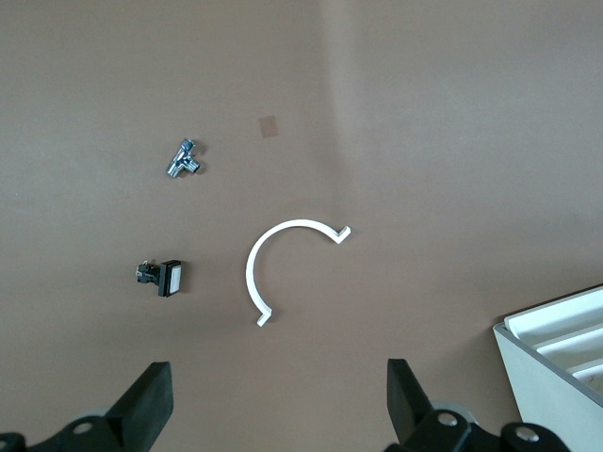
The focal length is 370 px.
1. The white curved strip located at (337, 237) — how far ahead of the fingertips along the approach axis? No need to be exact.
38 centimetres
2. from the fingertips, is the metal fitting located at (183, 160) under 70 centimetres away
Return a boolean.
true
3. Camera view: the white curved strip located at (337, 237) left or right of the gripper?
right
